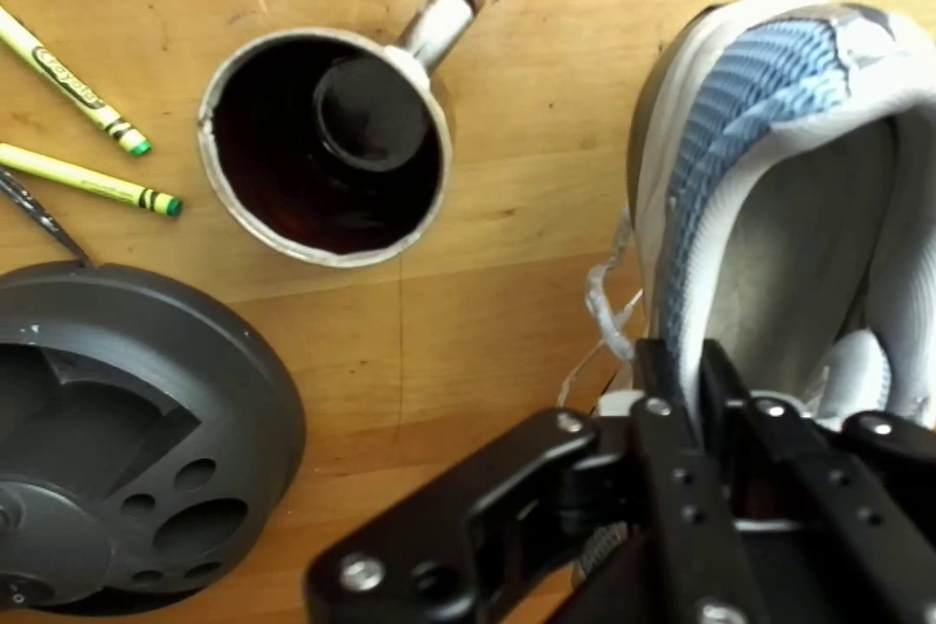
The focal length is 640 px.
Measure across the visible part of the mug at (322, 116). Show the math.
Actual span ≈ 7.2 cm
Opposite edges: (205, 93), (452, 142)
Apparent span = √((452 − 205)² + (142 − 93)²) = 252 px
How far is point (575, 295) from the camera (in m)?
0.32
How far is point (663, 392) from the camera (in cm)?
13.6
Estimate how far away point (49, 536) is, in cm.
25.0
